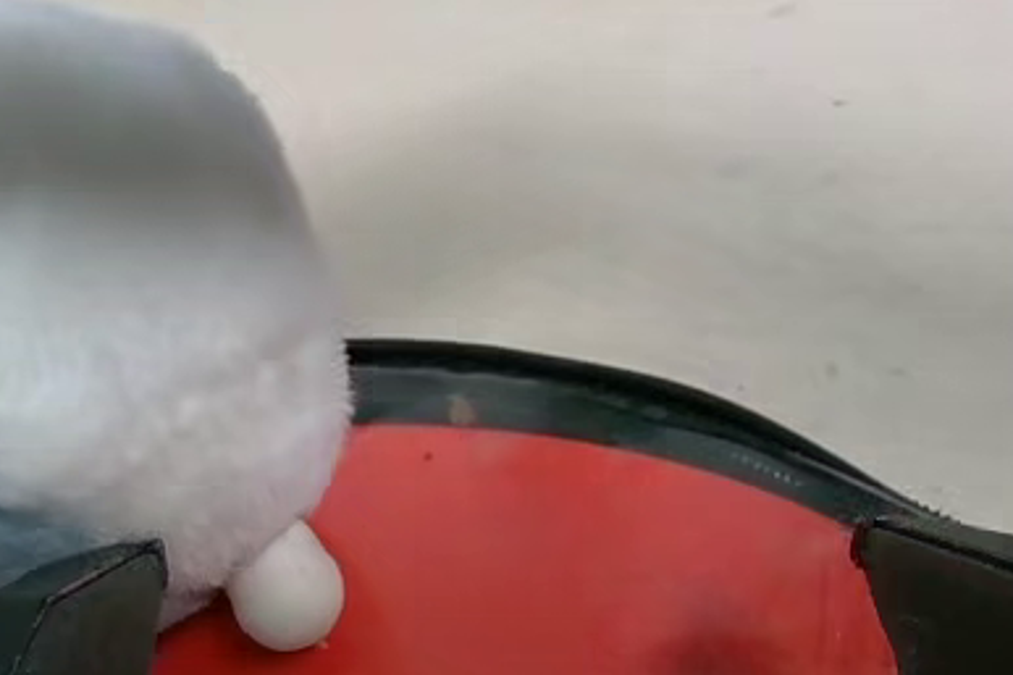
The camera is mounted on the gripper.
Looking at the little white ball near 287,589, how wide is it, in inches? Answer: I'd put it at 0.6 inches.
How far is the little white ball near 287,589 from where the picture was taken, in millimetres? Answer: It's roughly 127 millimetres from the lens.
